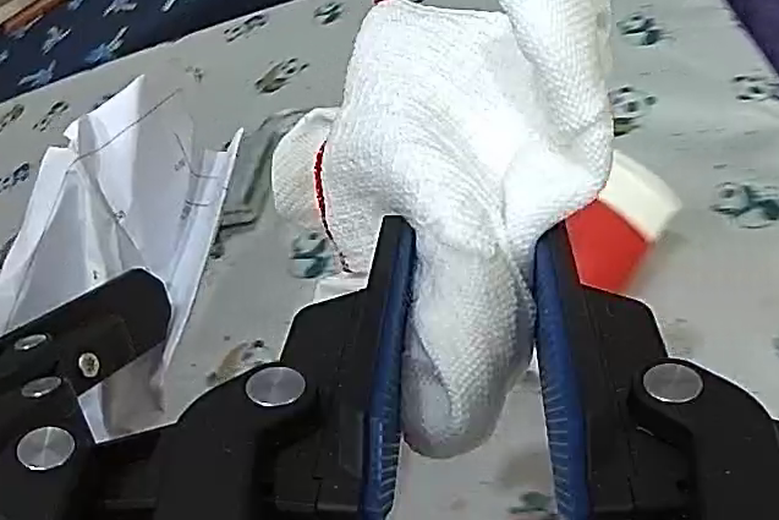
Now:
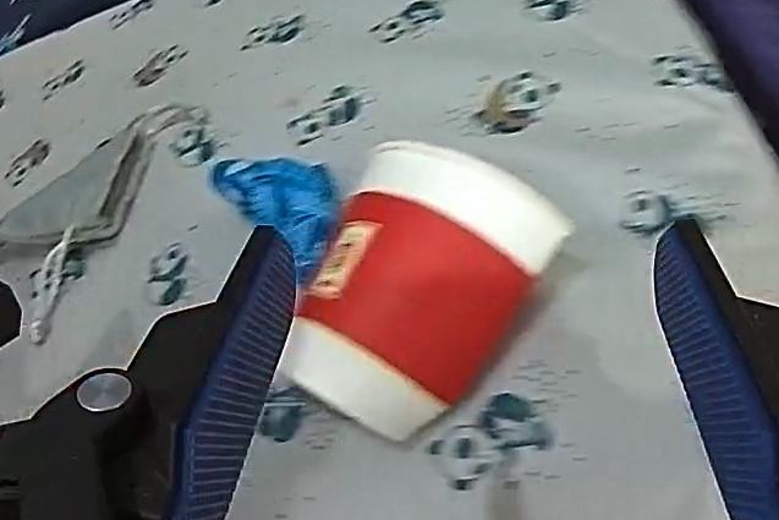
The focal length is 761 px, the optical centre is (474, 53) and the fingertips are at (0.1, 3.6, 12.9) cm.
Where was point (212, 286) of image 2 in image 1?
[358, 269]
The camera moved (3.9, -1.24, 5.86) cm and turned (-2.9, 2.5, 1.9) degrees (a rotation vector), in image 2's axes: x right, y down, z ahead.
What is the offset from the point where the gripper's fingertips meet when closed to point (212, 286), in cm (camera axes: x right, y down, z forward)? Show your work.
In image 1: (358, 269)
Lens distortion: too large to triangulate
Estimated depth ≈ 28.5 cm
Right of the camera ≈ -10.6 cm
Down from the camera ≈ 9.4 cm
From the fingertips = (right, down, depth) - fingertips = (-10.6, 9.4, 28.5) - (0.1, 3.6, 12.9) = (-10.7, 5.8, 15.6) cm
Would the fingertips close on that exact spot? no
